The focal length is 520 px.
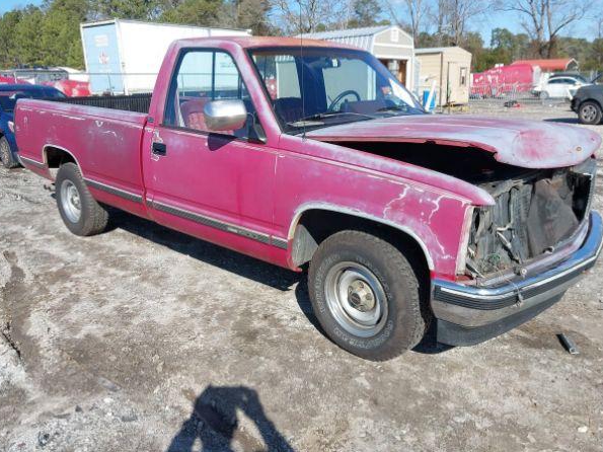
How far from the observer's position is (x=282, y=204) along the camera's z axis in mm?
3549

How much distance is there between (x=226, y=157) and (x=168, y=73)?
1.13 meters

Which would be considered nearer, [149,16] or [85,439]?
[85,439]

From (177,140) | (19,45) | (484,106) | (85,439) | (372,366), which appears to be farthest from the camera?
(19,45)

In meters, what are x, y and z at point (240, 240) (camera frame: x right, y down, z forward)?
(-0.46, 0.11, 3.96)

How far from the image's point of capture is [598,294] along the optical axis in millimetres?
4374

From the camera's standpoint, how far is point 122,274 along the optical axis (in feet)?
16.6

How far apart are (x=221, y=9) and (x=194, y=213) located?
69286 mm

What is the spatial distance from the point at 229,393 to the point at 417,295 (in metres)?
1.28

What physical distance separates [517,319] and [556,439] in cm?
67

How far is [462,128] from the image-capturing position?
10.8 feet

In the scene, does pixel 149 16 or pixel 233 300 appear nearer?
pixel 233 300

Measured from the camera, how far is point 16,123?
6.35 m

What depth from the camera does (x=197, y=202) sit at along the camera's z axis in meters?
4.19

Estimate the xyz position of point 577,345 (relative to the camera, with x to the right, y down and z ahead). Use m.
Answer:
(1.92, 0.83, 3.61)

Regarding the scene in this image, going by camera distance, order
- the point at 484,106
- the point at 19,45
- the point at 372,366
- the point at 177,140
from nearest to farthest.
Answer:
the point at 372,366
the point at 177,140
the point at 484,106
the point at 19,45

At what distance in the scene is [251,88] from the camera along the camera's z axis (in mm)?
3769

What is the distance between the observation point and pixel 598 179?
8337 millimetres

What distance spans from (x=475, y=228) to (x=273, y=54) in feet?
7.00

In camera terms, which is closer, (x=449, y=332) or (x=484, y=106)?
(x=449, y=332)

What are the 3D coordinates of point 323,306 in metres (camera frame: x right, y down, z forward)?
(0.15, 0.55, 3.58)

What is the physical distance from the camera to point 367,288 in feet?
11.1

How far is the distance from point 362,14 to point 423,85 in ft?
156
